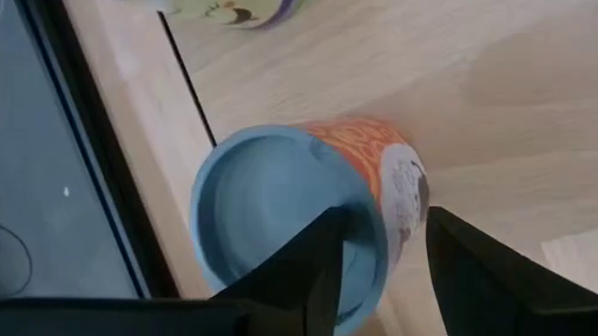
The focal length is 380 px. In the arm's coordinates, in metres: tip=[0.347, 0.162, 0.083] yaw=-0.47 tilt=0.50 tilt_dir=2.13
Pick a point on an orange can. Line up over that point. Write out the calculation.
Orange can: at (320, 204)
Where the gripper would land: (383, 221)
Gap right in the image: about -0.016 m
Gap up in the image: about 0.005 m
Image right, in the arm's axes = (cos(yaw), sin(yaw)) = (cos(-0.47), sin(-0.47)) = (0.892, -0.453)
Image up, in the arm's axes = (-sin(yaw), cos(yaw)) = (0.453, 0.892)
Move = gap right * image right + gap up * image up = -0.016 * (0.892, -0.453) + 0.005 * (0.453, 0.892) = (-0.012, 0.012) m
New position = tip + move = (0.347, 0.162) + (-0.012, 0.012) = (0.335, 0.174) m
Distance to move = sqrt((-0.012)^2 + 0.012^2) = 0.017 m
Lined up already (within 0.02 m)? 0.017 < 0.02, so yes
